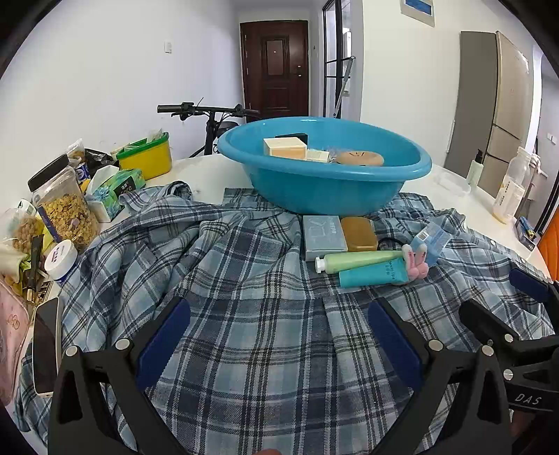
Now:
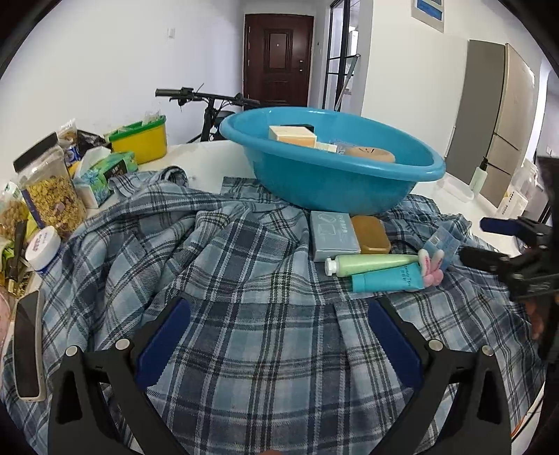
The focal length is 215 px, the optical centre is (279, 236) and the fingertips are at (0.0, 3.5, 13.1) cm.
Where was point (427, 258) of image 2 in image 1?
[411, 253]
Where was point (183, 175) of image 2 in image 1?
[188, 189]
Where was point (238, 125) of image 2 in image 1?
[234, 141]
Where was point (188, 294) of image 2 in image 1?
[193, 293]
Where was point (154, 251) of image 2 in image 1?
[163, 257]
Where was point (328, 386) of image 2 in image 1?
[316, 371]
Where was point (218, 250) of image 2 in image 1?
[219, 255]
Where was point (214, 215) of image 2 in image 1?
[215, 224]
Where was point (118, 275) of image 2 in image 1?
[133, 279]
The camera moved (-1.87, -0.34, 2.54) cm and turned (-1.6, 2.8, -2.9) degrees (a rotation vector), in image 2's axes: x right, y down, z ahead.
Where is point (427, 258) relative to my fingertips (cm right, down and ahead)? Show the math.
Same point in image 1: (411, 253)
Lens distortion: too large to triangulate
Depth: about 17.0 cm
Right of the camera: about 14.3 cm
Down from the camera: about 2.1 cm
From the fingertips = (right, down, depth) - fingertips = (14.3, 2.1, 17.0) - (0.0, 3.5, 13.1) = (14.3, -1.4, 3.9) cm
Between the fingers? no
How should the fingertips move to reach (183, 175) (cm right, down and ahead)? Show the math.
Same point in image 1: (188, 189)
Lens distortion: too large to triangulate
Depth: about 30.0 cm
Right of the camera: about -14.7 cm
Down from the camera: about -9.5 cm
From the fingertips = (right, down, depth) - fingertips = (-14.7, -9.5, 30.0) - (0.0, 3.5, 13.1) = (-14.7, -13.0, 16.9) cm
Between the fingers? no
